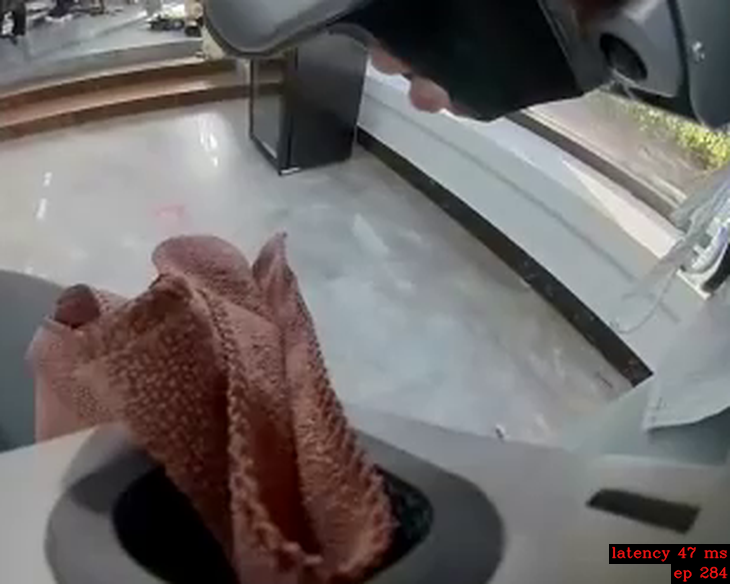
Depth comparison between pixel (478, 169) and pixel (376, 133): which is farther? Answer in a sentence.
In terms of distance to the camera, between pixel (478, 169) and pixel (376, 133) the larger belongs to pixel (376, 133).
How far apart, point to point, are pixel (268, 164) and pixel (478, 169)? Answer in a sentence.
Taking depth into account, pixel (268, 164) and pixel (478, 169) are 98 centimeters apart.
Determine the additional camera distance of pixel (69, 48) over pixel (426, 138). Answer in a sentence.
Along the depth axis, pixel (69, 48) lies beyond pixel (426, 138) by 40 centimeters.
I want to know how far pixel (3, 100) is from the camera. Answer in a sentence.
From the viewpoint of this photo, pixel (3, 100) is 137 centimeters away.
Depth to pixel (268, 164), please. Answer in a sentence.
Relative to the camera, pixel (268, 164) sits at a depth of 164 centimeters.
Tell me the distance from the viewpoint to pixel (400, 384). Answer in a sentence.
From the viewpoint of this photo, pixel (400, 384) is 104 centimeters away.
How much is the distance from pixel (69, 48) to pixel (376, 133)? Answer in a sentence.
Measured in 3D, the distance from pixel (69, 48) to pixel (376, 133) is 293 centimeters.
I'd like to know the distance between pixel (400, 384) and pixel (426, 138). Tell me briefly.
The Euclidean distance from pixel (400, 384) to pixel (426, 138) measures 108 centimeters.
